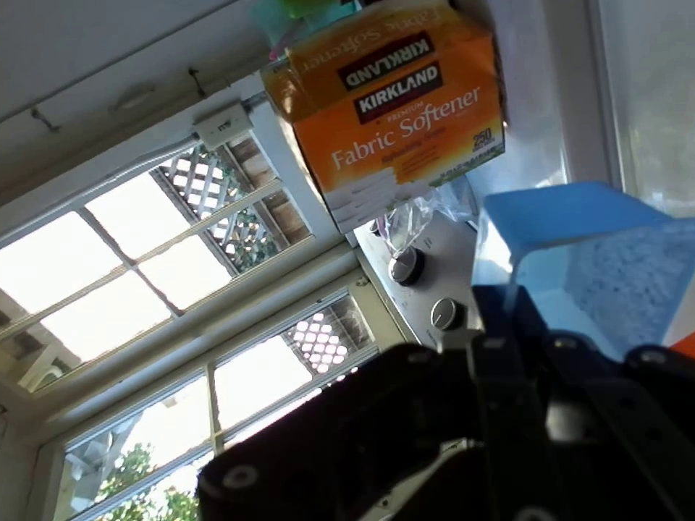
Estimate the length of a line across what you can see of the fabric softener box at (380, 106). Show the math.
Actual span ≈ 18.9 cm
Opposite edges: (298, 148), (496, 49)
Apparent span = √((496 − 298)² + (148 − 49)²) = 221 px
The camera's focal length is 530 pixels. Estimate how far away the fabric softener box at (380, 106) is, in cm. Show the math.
Distance from the camera = focal length × actual span / apparent span = 530 × 18.9 / 221 = 45.3 cm
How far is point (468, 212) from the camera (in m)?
0.789
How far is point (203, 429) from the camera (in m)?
1.322
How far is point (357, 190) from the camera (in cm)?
47.6
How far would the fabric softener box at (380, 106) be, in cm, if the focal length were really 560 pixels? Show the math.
Distance from the camera = focal length × actual span / apparent span = 560 × 18.9 / 221 = 47.9 cm
